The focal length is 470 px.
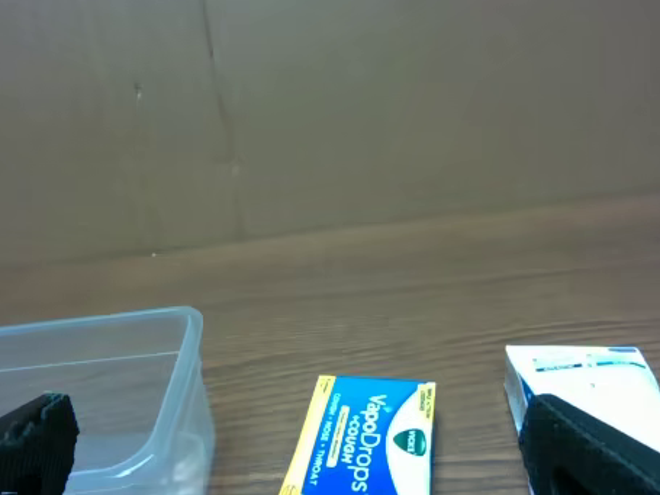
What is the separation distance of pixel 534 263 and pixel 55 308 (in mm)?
534

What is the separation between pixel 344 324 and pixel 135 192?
1.144 feet

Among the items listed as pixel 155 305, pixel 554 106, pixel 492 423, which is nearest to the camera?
pixel 492 423

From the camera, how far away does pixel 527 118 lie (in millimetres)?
595

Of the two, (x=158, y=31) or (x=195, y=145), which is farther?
(x=195, y=145)

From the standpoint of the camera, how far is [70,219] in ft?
2.02

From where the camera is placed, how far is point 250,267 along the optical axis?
0.57m

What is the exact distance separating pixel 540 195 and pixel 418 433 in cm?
45.7

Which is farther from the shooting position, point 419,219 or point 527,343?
point 419,219

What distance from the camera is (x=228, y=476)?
0.993 feet

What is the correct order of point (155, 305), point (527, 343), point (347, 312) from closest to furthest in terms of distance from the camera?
point (527, 343) < point (347, 312) < point (155, 305)

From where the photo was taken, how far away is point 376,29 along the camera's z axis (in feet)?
1.79

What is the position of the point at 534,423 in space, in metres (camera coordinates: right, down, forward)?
(0.039, 0.034, 0.093)

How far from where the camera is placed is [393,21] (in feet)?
1.78

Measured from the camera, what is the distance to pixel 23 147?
57.4 cm

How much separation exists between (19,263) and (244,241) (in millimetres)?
330

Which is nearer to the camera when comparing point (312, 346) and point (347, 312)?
point (312, 346)

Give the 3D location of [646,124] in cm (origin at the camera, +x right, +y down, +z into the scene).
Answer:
(38.5, -15.1, 60.5)

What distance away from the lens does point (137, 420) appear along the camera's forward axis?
1.117ft

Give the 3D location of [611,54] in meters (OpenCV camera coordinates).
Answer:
(0.325, -0.224, 0.570)

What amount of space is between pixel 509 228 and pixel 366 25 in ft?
0.96

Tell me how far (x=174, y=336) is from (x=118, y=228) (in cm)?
36.3

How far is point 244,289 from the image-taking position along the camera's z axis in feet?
1.71
